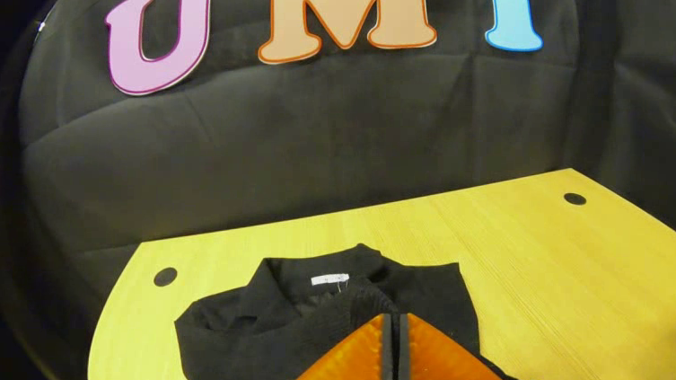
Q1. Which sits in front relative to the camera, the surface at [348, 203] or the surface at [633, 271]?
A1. the surface at [633, 271]

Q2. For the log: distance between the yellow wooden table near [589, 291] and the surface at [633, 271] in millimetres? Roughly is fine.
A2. 112 mm

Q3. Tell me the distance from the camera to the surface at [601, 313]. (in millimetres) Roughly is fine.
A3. 206 mm

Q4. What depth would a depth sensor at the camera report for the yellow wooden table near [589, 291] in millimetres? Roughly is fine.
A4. 246 mm

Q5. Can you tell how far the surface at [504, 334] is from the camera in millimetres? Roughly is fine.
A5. 240 mm

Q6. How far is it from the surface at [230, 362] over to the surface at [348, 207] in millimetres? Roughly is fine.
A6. 410 mm

